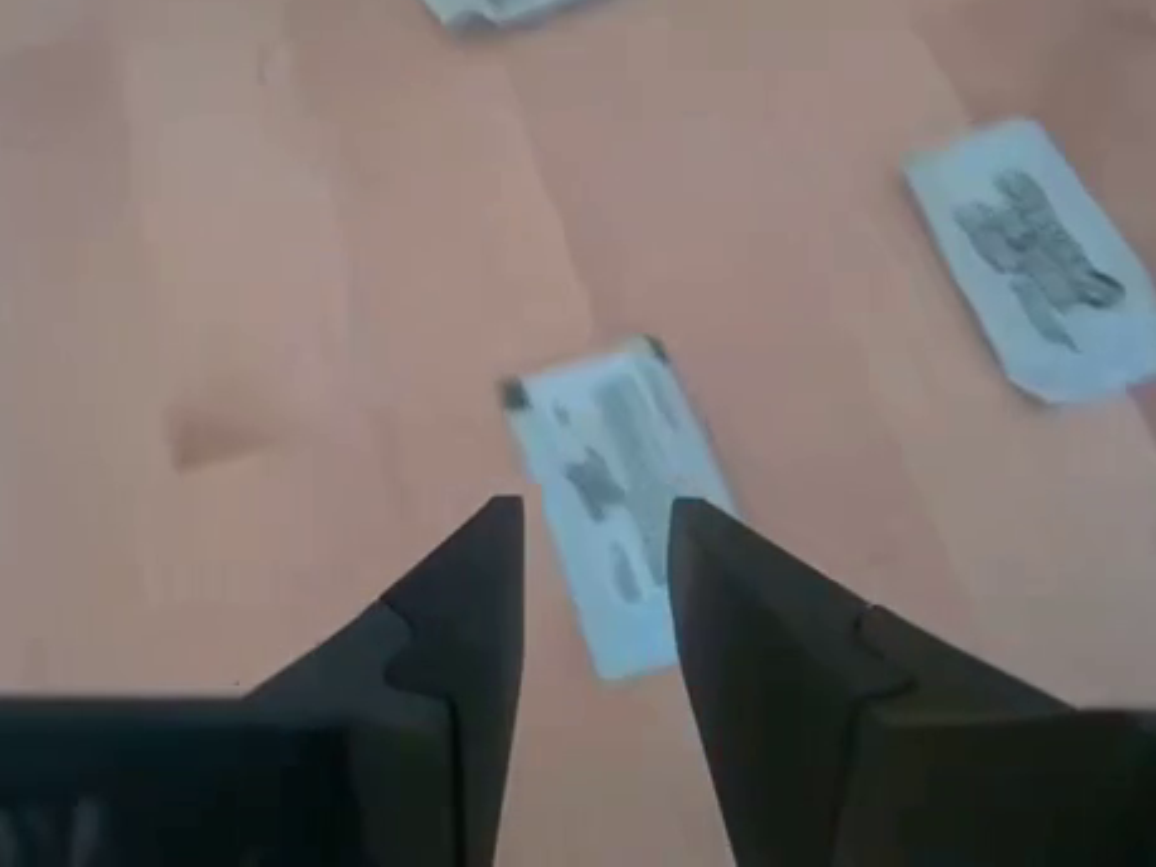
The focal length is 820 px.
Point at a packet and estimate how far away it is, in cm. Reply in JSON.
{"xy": [603, 475], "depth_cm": 15.8}
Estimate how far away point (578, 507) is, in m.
0.157
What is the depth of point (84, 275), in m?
0.189
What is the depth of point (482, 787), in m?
0.074
